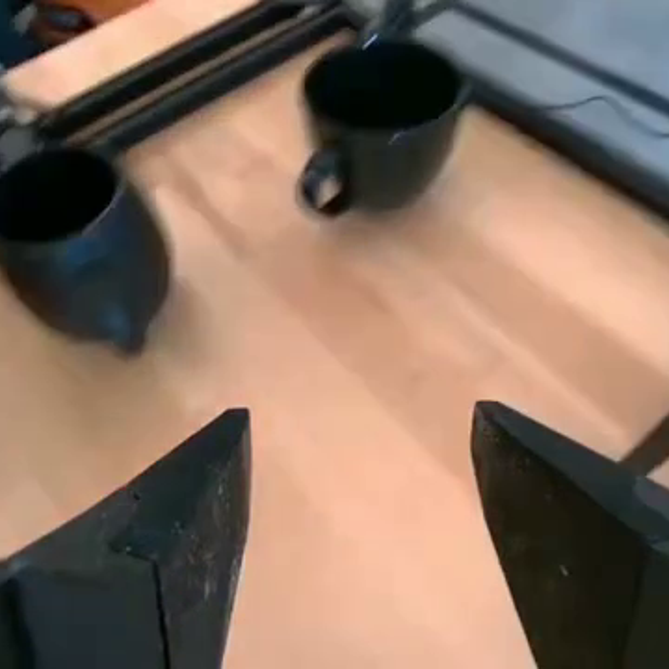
Query: Which way, right or left, is the wrong direction to pan the camera to centre the black-inside mug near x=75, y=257?
Result: right
Query: If this camera image were flipped horizontally twice, which side of the handle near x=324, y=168 would the black-inside mug be on: left or right?
Result: left
